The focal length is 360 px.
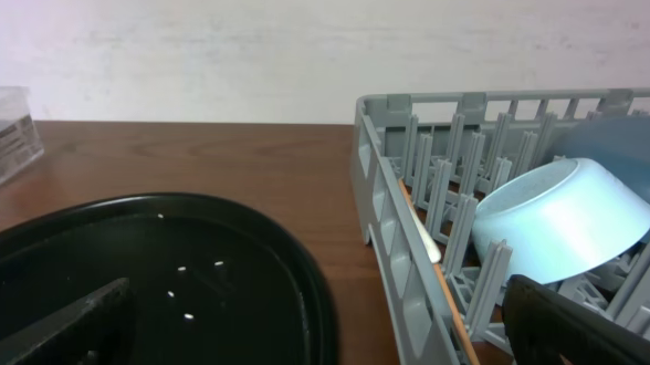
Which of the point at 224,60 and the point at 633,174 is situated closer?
the point at 633,174

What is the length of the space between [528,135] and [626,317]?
0.20m

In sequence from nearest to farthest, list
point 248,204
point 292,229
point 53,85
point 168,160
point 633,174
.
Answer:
1. point 633,174
2. point 292,229
3. point 248,204
4. point 168,160
5. point 53,85

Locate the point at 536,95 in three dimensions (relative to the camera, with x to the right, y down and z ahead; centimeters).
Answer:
(25.9, -10.7, 43.8)

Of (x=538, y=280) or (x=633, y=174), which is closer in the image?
(x=538, y=280)

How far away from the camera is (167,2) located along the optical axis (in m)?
0.53

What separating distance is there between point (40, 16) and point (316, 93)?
45.8cm

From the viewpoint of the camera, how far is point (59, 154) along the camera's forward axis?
0.53 m

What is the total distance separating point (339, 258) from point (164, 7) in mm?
470

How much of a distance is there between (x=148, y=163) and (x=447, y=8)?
484mm

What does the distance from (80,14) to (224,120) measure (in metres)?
0.27

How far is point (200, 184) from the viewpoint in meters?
0.46

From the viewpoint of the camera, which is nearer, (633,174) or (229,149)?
(633,174)

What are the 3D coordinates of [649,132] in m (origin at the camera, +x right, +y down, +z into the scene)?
(0.294, -0.046, 0.325)

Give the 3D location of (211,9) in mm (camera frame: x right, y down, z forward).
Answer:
(-172, -263, 535)

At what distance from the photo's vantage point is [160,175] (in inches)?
18.83

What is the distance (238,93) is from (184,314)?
40.8 centimetres

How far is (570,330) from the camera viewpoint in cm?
7.2

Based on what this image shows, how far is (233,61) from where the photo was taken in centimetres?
57.4

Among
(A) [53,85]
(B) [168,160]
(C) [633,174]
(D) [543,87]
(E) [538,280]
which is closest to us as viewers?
(E) [538,280]

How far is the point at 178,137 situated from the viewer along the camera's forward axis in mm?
582

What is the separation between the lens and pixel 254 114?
619mm

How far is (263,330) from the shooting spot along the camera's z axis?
0.27 metres
